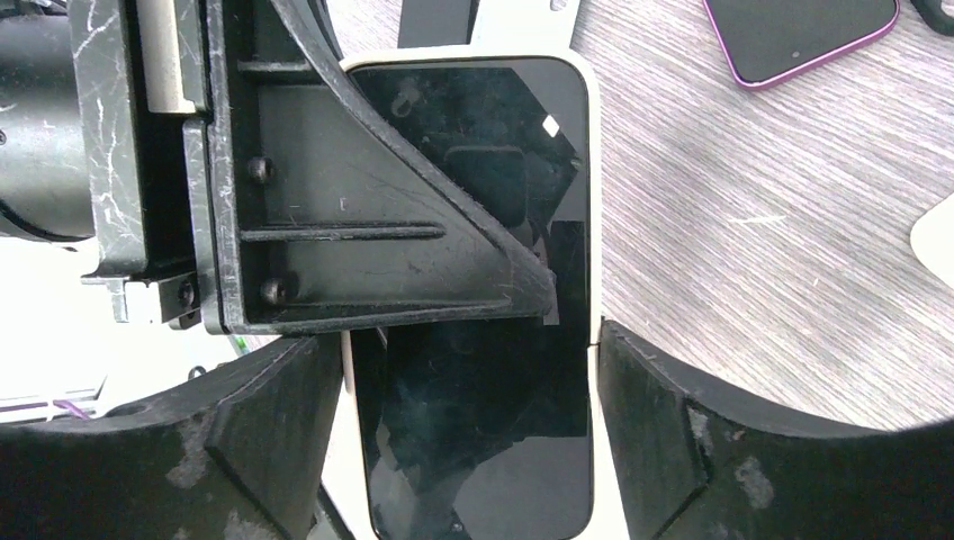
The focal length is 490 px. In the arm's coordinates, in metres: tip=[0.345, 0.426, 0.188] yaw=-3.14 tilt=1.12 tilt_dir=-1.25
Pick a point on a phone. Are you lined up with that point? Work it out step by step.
Phone: at (783, 36)
Spot straight below the gripper: (469, 326)
Gap right in the image: about 0.092 m
Gap up in the image: about 0.153 m
Image right, in the arm's axes = (cos(yaw), sin(yaw)) = (cos(-3.14), sin(-3.14)) = (-1.000, -0.002)
Image up, in the arm's axes = (-sin(yaw), cos(yaw)) = (0.002, -1.000)
Move = gap right * image right + gap up * image up = 0.092 * (-1.000, -0.002) + 0.153 * (0.002, -1.000) = (-0.092, -0.153) m
Target = tip + move = (0.345, 0.426) + (-0.092, -0.153) = (0.253, 0.273) m
Distance to move = sqrt((-0.092)^2 + (-0.153)^2) = 0.179 m
Lined up (within 0.02 m)? 0.179 >= 0.02, so no
